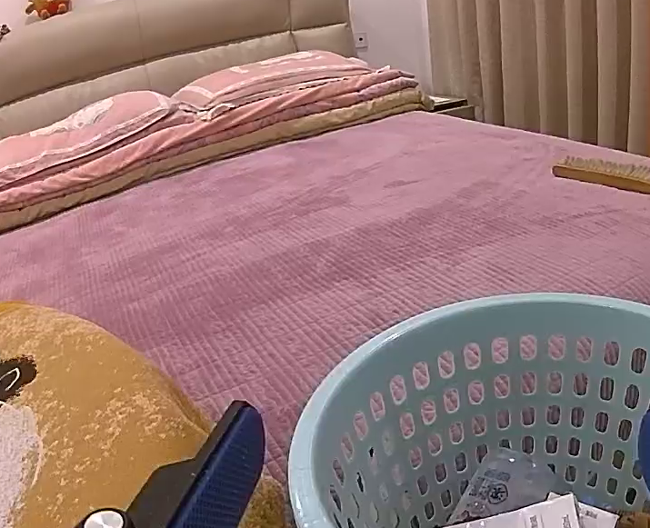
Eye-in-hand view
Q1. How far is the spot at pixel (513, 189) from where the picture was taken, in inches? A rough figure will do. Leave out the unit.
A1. 42

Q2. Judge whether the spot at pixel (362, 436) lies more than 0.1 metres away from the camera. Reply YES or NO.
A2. YES.

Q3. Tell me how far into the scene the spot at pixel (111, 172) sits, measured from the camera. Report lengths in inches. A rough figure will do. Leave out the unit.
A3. 63

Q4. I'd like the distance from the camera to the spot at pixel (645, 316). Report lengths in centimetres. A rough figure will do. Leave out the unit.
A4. 32

